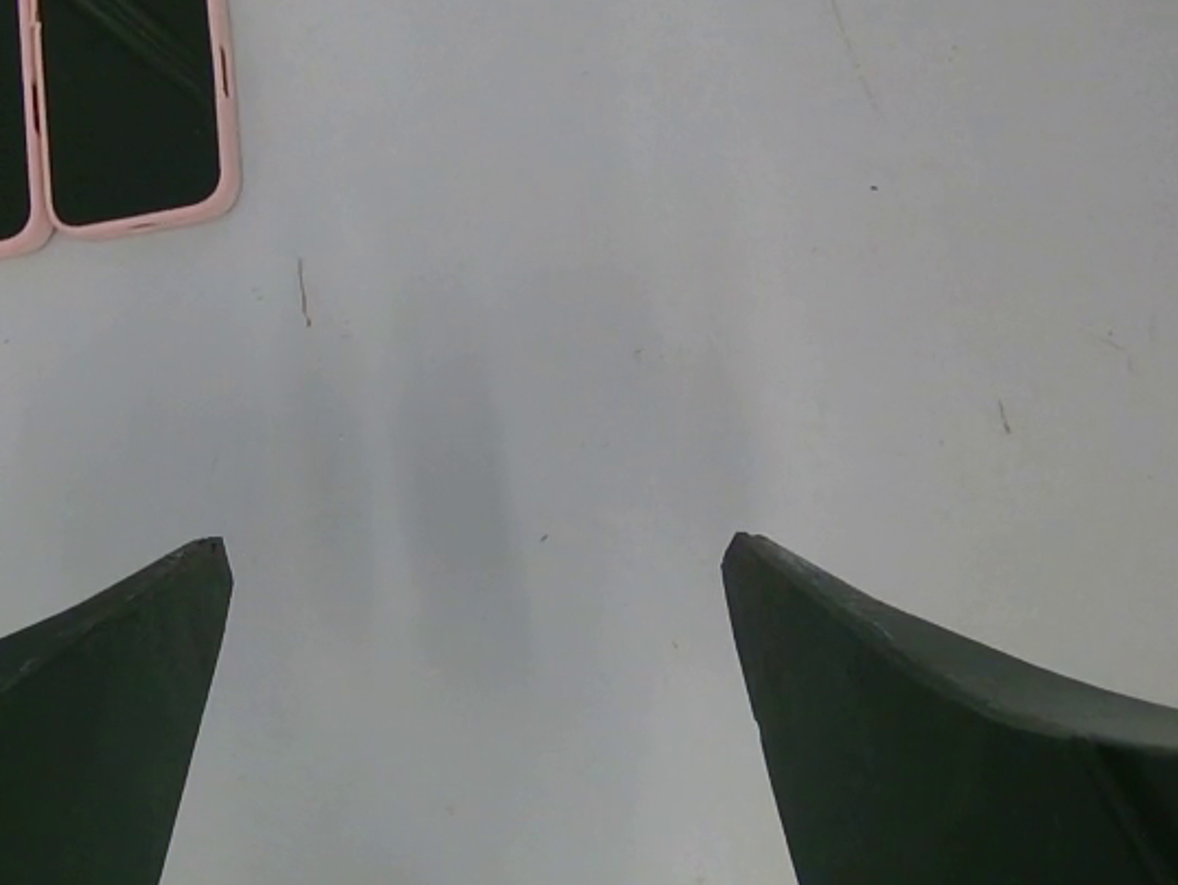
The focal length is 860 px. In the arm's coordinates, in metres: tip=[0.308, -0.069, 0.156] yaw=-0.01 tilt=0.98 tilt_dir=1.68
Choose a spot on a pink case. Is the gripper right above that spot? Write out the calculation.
Pink case: pixel (108, 231)
Spot straight below the gripper: (557, 544)
Gap right in the picture ≈ -0.166 m
Gap up in the picture ≈ 0.117 m
Picture right, in the arm's axes = (cos(yaw), sin(yaw)) = (cos(-0.01), sin(-0.01)) = (1.000, -0.010)
Picture up, in the arm's axes = (-sin(yaw), cos(yaw)) = (0.010, 1.000)
Move = gap right × picture right + gap up × picture up = -0.166 × (1.000, -0.010) + 0.117 × (0.010, 1.000) = (-0.165, 0.119) m
Target = tip + move = (0.308, -0.069) + (-0.165, 0.119) = (0.143, 0.050) m
Distance to move = √((-0.165)² + 0.119²) = 0.203 m
Lined up (within 0.02 m)? 0.203 ≥ 0.02, so no
